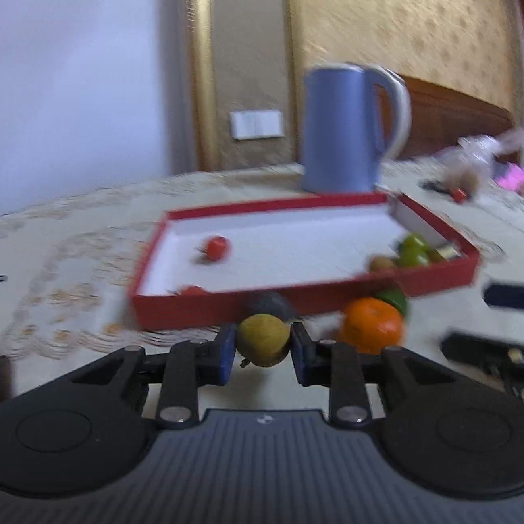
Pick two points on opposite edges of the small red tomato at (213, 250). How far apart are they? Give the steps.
True span ≈ 2.7 cm
Endpoints: (209, 260), (221, 236)
Apparent span = √((221 − 209)² + (260 − 236)²) = 27 px
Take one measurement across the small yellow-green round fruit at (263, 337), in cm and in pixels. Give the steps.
True span ≈ 2.6 cm
Endpoints: (263, 313), (263, 367)
Apparent span = 367 − 313 = 54 px
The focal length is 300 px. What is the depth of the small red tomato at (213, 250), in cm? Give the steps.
Distance from the camera = focal length × true span ÷ apparent span = 300 × 2.7 ÷ 27 = 30.0 cm
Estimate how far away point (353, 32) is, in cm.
95.8
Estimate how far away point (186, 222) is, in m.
0.366
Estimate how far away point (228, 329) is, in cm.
13.0
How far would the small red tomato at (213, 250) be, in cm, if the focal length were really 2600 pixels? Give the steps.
Distance from the camera = focal length × true span ÷ apparent span = 2600 × 2.7 ÷ 27 = 260.0 cm
